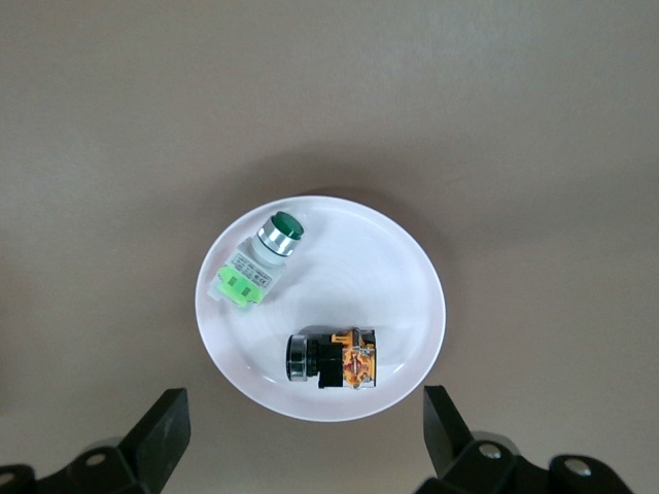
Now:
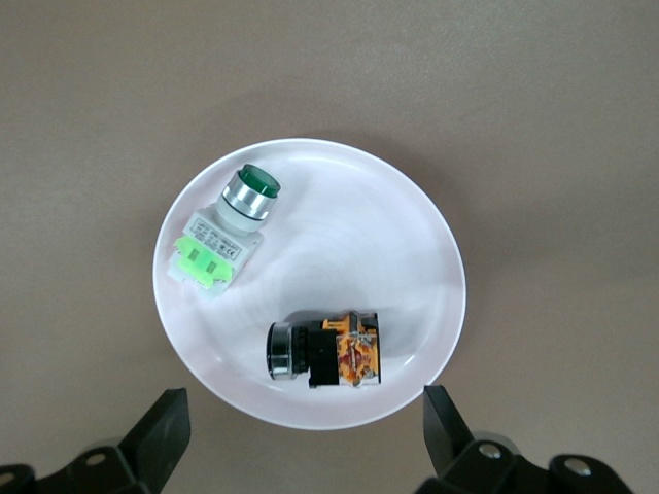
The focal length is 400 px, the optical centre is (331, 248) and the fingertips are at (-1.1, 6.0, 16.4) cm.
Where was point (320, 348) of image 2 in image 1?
[330, 358]
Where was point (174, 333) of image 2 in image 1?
[208, 340]
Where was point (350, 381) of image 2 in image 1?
[351, 384]
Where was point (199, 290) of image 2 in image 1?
[232, 307]
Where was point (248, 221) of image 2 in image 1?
[277, 257]
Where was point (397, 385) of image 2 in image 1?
[388, 388]
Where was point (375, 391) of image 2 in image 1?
[370, 392]
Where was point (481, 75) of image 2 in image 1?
[465, 153]
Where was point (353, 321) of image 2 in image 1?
[355, 336]
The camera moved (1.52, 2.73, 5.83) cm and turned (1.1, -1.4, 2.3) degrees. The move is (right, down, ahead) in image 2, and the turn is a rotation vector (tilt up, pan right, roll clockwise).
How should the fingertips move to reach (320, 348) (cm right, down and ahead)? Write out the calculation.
Match in image 1: (330, 358)
Lens distortion: small
Corrected for the turn = (330, 358) rotated by (-1.1, 1.4, -2.3) degrees = (344, 366)
Parallax in x = 344 - 320 = 24 px
Pixels from centre = 344 - 331 = 13 px
Depth = (focal length * move right - pixels from centre * move ahead) / parallax = (400 * 1.52 - 13 * 5.83) / 24 = (608 - 75.79) / 24 = 532.21 / 24 = 22.2 cm
Right of the camera = (x - centre x) * depth / focal length = (320 - 331) * 22.2 / 400 = -0.6 cm
Down from the camera = (y - centre y) * depth / focal length = (348 - 248) * 22.2 / 400 = 5.5 cm
Offset = (right, down, depth) - fingertips = (-0.6, 5.5, 22.2) - (-1.1, 6.0, 16.4) = (0.5, -0.5, 5.8) cm
Between the fingers? no
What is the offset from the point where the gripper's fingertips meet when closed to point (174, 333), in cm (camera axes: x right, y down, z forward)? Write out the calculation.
Match in image 1: (208, 340)
Lens distortion: small
Corrected for the turn = (208, 340) rotated by (-1.1, 1.4, -2.3) degrees = (222, 352)
Parallax in x = 222 - 174 = 48 px
Pixels from centre = 222 - 331 = -109 px
Depth = (focal length * move right - pixels from centre * move ahead) / parallax = (400 * 1.52 - (-109) * 5.83) / 48 = (608 - (-635.47)) / 48 = 1243.47 / 48 = 25.9 cm
Right of the camera = (x - centre x) * depth / focal length = (174 - 331) * 25.9 / 400 = -10.2 cm
Down from the camera = (y - centre y) * depth / focal length = (333 - 248) * 25.9 / 400 = 5.5 cm
Offset = (right, down, depth) - fingertips = (-10.2, 5.5, 25.9) - (-1.1, 6.0, 16.4) = (-9.1, -0.5, 9.5) cm
Between the fingers? no
